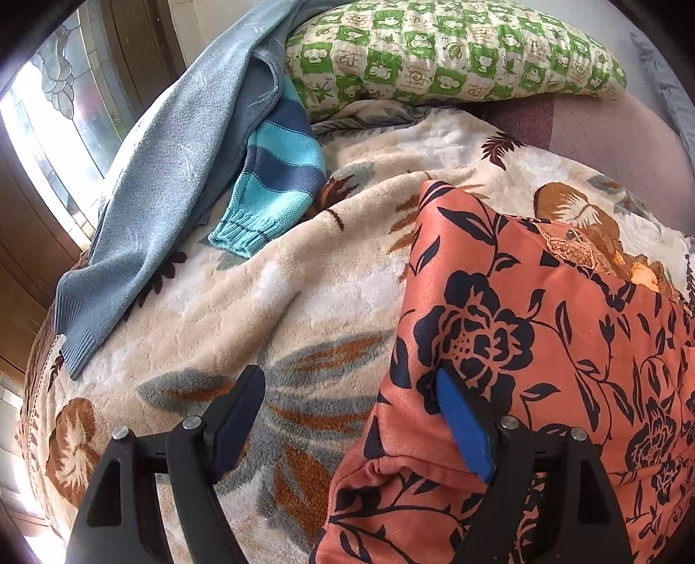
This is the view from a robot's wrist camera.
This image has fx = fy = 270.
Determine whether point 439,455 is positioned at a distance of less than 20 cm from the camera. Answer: Yep
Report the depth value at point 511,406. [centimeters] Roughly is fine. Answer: About 10 cm
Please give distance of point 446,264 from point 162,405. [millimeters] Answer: About 185 mm
